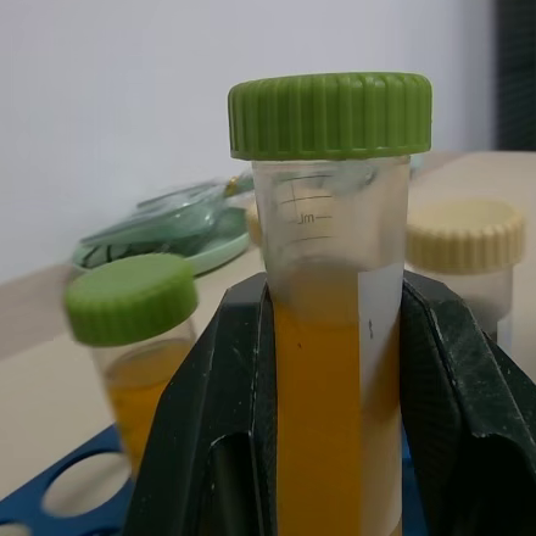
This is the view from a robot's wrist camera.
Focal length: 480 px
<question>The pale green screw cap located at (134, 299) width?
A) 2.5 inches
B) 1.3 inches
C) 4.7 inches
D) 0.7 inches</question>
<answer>B</answer>
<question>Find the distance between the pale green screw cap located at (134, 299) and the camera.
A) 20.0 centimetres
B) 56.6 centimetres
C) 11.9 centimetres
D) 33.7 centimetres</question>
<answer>C</answer>
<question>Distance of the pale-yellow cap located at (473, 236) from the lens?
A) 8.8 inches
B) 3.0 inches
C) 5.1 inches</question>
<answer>C</answer>
